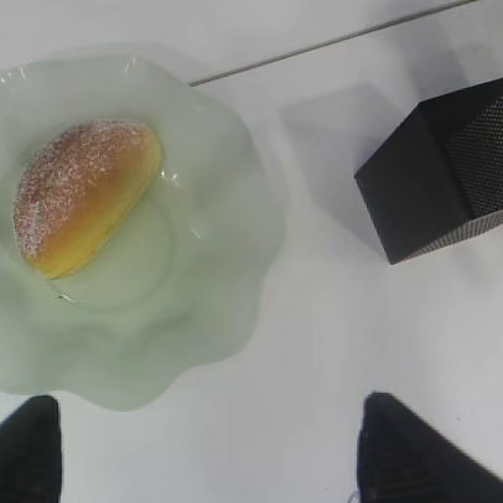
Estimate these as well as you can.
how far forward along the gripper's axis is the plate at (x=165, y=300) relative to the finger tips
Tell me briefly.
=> I'd say 10.8 inches.
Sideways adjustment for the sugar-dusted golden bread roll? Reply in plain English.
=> Roughly 2.7 inches to the left for the sugar-dusted golden bread roll.
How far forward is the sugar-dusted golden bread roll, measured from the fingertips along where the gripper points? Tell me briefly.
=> The sugar-dusted golden bread roll is 9.9 inches ahead.
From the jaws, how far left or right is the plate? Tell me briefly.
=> For the plate: 1.1 inches to the left.
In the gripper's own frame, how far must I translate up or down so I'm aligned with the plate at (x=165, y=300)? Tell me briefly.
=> Move 3.5 inches down.
